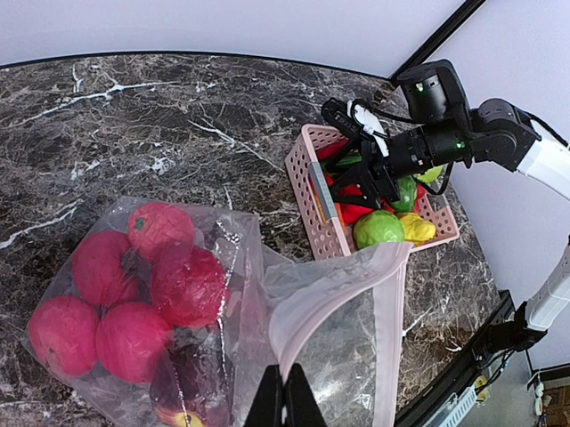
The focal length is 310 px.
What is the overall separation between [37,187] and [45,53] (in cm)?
28.1

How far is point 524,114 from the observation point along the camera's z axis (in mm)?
272

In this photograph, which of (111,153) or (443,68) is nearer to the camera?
(443,68)

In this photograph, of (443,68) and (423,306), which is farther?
(423,306)

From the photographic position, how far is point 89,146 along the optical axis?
0.35m

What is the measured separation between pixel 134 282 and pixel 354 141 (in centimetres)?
31.6

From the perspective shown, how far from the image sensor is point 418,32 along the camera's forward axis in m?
0.69

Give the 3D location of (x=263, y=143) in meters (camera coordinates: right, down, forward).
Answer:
(-0.023, -0.114, 0.482)

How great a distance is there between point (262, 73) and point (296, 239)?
0.35 meters

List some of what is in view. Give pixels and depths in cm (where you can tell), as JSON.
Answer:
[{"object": "red food", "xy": [186, 285], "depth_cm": 24.2}, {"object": "zip-top bag", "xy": [338, 329]}]

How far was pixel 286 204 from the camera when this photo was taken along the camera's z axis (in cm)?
45.2

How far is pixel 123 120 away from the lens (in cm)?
38.8

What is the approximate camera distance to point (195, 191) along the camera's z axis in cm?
39.6

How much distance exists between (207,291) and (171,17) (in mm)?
473

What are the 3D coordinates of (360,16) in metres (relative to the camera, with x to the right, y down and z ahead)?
(0.192, -0.460, 0.588)

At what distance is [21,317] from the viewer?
235 mm

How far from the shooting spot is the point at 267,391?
2.89 inches

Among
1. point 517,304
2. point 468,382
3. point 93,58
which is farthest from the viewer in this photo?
point 517,304
